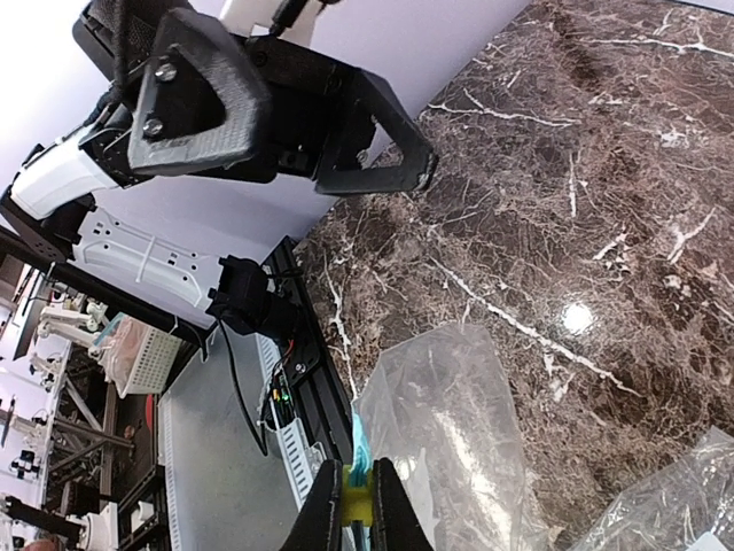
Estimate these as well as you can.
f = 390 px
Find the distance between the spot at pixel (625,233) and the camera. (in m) 0.300 metres
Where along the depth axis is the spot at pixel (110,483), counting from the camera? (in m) 2.520 metres
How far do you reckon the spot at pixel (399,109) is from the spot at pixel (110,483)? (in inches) 142.4 inches
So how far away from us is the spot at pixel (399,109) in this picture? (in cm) 15.6 centimetres
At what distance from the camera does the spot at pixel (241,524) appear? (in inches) 18.5 inches
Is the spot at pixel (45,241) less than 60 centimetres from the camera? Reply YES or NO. YES
